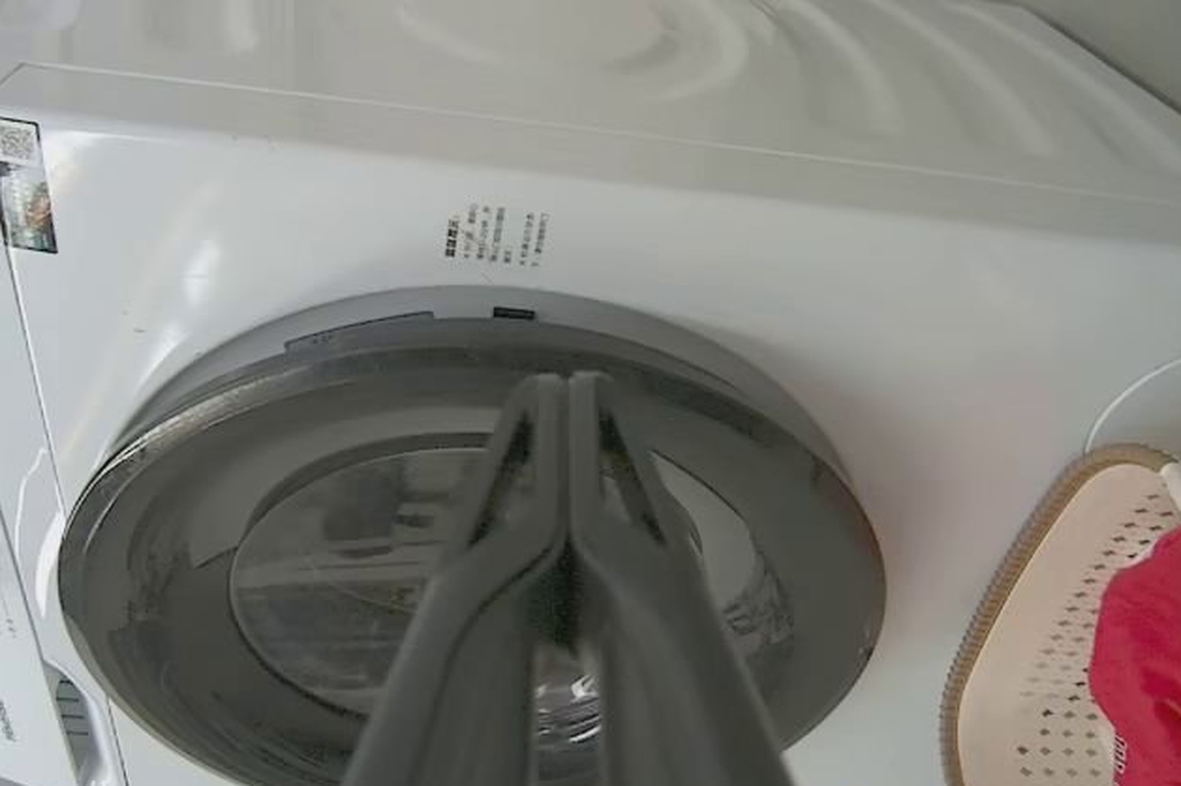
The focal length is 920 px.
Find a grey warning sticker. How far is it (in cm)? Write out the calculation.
Location: (17, 154)
Endpoints: (10, 120), (29, 248)
Apparent size = √((29 - 10)² + (248 - 120)²) = 129 px
Actual size ≈ 6.2 cm
Distance from the camera = focal length · actual size / apparent size = 920 · 6.2 / 129 = 44.2 cm
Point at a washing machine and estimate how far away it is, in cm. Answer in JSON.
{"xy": [233, 173], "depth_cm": 42.1}
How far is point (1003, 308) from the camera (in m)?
0.470
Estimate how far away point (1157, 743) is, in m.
0.455
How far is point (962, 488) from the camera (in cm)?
54.0
